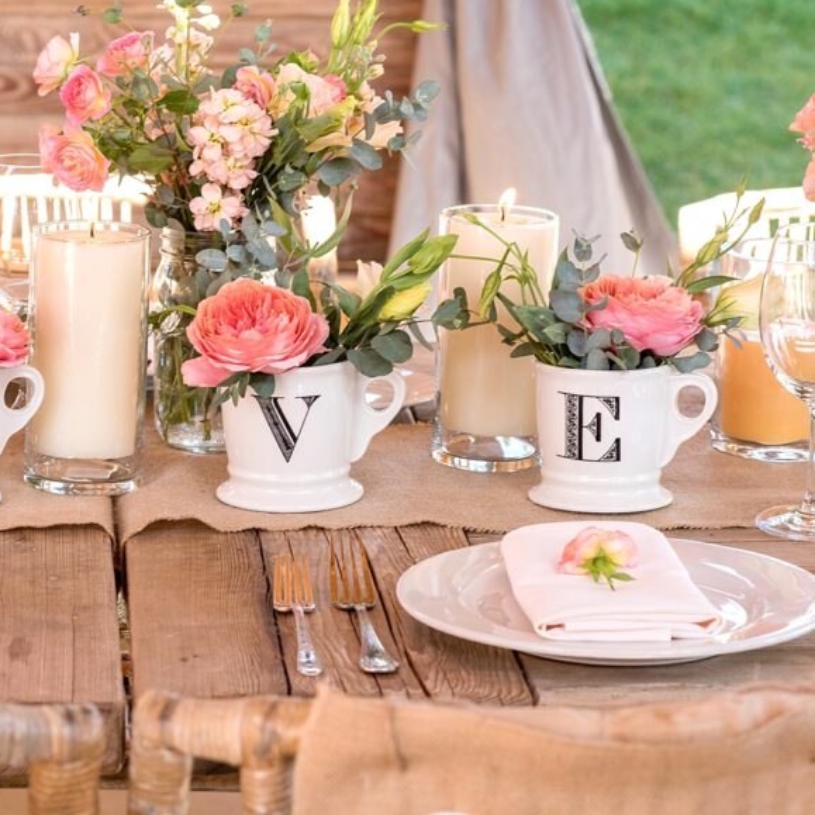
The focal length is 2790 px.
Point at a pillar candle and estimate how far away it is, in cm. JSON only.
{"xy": [479, 349], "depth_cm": 200.9}
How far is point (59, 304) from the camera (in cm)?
193.4
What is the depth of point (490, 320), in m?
1.99
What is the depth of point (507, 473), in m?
2.01
